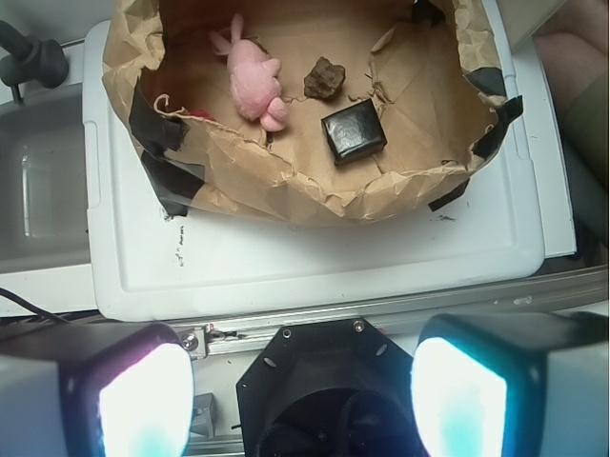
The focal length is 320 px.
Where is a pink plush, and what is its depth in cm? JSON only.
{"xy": [254, 85], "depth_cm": 25.2}
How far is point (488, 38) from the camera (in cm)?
17.8
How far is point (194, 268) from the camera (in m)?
0.284
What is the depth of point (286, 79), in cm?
29.2
